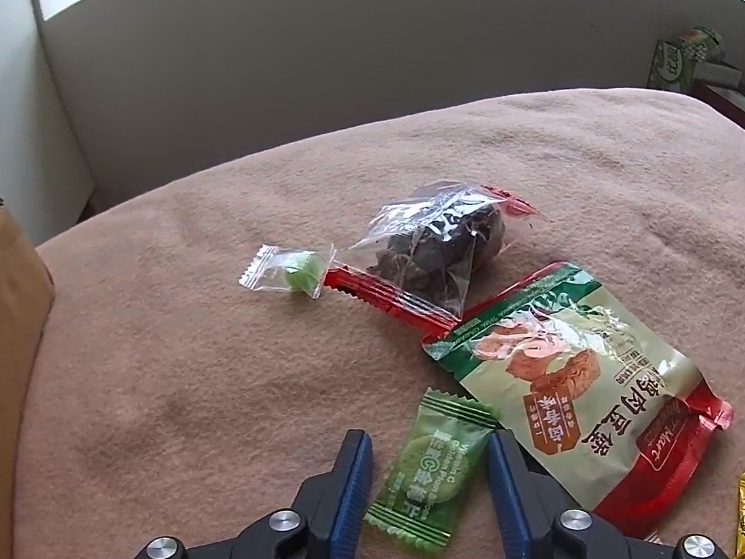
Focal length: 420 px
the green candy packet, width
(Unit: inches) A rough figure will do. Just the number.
1
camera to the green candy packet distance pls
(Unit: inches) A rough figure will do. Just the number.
5
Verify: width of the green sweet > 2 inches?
no
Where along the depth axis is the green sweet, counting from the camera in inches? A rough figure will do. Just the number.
6
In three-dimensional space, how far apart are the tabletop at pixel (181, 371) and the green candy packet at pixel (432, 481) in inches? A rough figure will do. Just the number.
4
